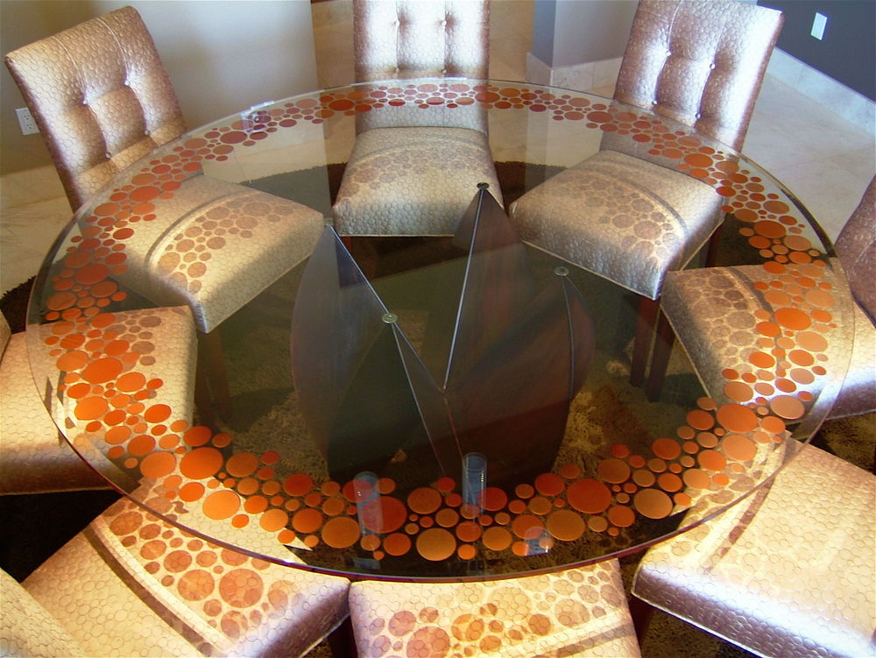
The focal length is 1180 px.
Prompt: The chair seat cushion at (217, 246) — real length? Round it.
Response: around 2 feet

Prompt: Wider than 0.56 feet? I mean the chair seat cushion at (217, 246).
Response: yes

